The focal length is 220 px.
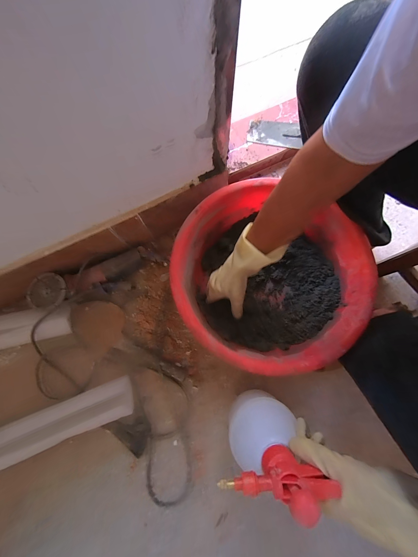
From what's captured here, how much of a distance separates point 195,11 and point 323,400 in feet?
2.472

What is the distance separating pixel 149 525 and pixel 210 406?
283 mm

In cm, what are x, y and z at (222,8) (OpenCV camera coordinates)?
(1.8, -34.4, 27.6)

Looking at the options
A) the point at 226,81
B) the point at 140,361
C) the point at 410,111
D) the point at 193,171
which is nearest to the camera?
the point at 410,111

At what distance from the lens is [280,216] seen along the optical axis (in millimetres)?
345

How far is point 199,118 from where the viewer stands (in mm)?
389

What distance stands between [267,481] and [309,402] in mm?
318

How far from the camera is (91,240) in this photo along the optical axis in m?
0.525

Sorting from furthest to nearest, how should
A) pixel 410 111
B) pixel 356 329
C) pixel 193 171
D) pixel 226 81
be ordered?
pixel 193 171
pixel 356 329
pixel 226 81
pixel 410 111

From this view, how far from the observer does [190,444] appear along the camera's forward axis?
53.2cm

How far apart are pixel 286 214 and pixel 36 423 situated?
70.2 centimetres

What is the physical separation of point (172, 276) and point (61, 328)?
358 millimetres

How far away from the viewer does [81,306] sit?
0.605 metres

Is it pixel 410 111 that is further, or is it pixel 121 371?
pixel 121 371

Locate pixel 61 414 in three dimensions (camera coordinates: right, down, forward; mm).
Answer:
(-347, 320, 508)

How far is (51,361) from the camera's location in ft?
1.888

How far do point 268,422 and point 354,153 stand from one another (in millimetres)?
444

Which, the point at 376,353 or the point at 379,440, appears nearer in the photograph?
the point at 376,353

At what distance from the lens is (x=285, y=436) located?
0.371 metres

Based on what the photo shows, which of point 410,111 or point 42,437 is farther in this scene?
point 42,437

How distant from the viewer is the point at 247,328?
1.799ft

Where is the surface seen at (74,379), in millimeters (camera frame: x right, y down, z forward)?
(-353, 267, 570)

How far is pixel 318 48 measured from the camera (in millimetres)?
285
